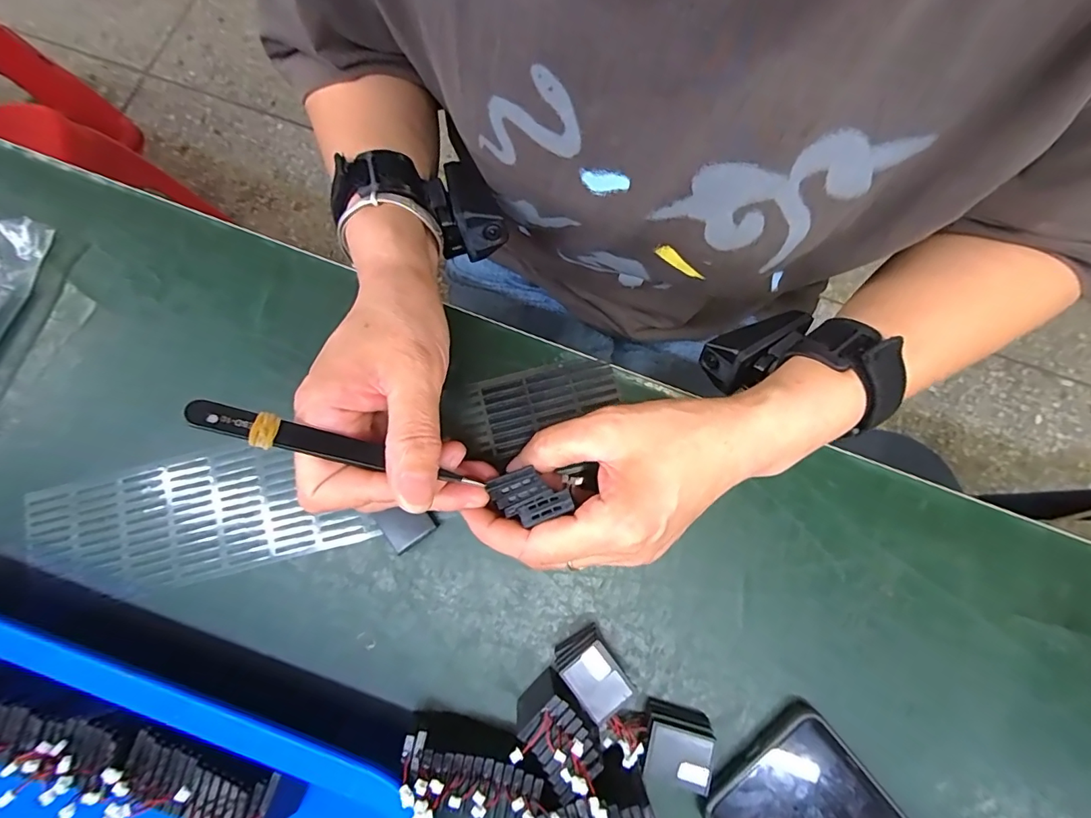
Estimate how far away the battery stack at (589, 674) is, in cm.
24.8
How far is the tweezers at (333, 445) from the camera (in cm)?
21.0
